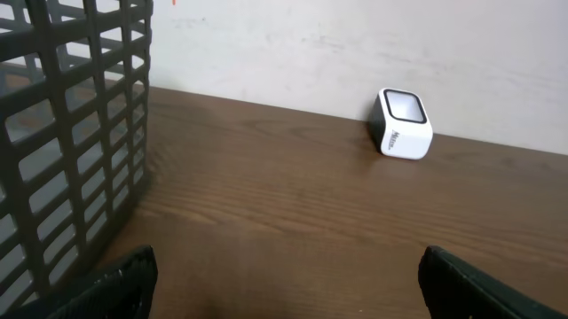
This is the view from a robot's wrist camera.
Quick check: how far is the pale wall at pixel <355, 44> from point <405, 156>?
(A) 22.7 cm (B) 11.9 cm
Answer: A
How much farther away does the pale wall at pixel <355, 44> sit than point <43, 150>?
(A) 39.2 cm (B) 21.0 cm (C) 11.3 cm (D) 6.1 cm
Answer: A
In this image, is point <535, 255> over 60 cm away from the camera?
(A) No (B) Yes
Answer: A
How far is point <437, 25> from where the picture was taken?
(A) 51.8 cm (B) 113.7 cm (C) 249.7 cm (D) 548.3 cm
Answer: A
